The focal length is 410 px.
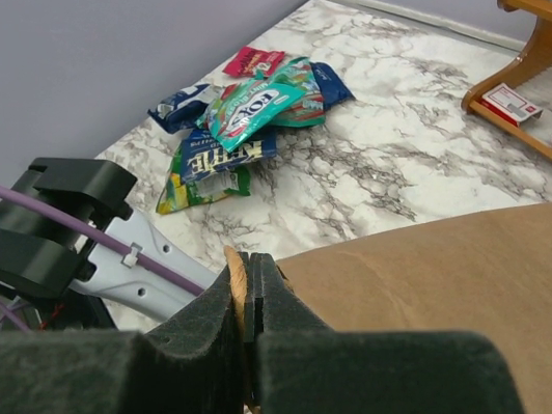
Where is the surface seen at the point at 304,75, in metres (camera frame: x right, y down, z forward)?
(0.047, -0.216, 0.670)

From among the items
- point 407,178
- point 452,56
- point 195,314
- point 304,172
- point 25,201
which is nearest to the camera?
point 195,314

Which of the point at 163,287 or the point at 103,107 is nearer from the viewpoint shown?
the point at 163,287

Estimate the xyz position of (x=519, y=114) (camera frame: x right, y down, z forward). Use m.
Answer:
(0.316, -0.120, 0.530)

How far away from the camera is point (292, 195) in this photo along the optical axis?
59.1 cm

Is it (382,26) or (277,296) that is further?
(382,26)

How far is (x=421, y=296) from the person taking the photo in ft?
0.813

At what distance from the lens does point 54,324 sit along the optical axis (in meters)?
0.566

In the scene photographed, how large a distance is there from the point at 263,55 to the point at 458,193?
488 millimetres

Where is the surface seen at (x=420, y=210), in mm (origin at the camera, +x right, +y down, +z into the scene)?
(183, 4, 517)

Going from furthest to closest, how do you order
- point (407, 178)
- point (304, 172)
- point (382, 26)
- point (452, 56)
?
1. point (382, 26)
2. point (452, 56)
3. point (304, 172)
4. point (407, 178)

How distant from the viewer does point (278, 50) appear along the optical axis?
2.701 feet

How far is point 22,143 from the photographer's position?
734mm

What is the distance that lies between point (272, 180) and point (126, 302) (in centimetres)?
37.8

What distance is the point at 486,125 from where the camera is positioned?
566 mm

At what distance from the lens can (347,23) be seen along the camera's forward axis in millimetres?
812

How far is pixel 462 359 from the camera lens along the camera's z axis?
0.033 metres

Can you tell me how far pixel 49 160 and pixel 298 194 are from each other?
13.87 inches

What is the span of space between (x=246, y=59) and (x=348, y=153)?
0.344 m

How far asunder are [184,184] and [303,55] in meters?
0.382

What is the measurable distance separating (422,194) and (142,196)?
0.441 metres

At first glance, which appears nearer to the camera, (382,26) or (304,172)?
(304,172)

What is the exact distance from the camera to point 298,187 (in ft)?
1.958
